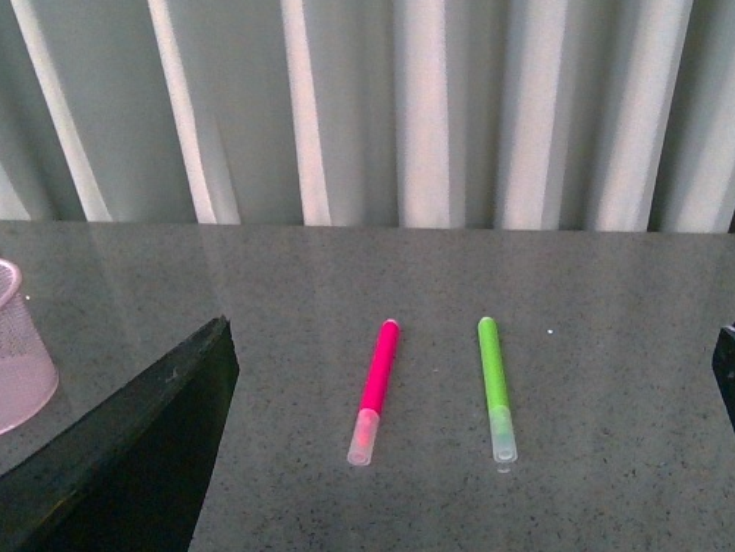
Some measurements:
### Relative to the gripper, is the pink cup on the left?
A. Yes
B. No
A.

### How far in front of the end effector tip, along its axis, is the pink cup?
A. 20.8 centimetres
B. 35.7 centimetres
C. 61.4 centimetres
D. 105.6 centimetres
A.

